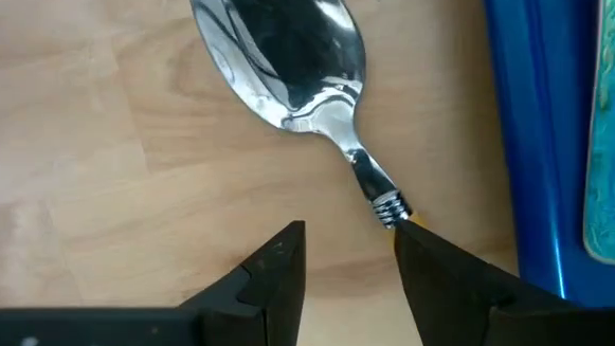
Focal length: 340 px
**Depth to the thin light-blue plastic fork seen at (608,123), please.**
~9.9 cm

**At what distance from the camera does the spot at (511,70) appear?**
~9.3 cm

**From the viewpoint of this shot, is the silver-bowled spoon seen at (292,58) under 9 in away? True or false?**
True

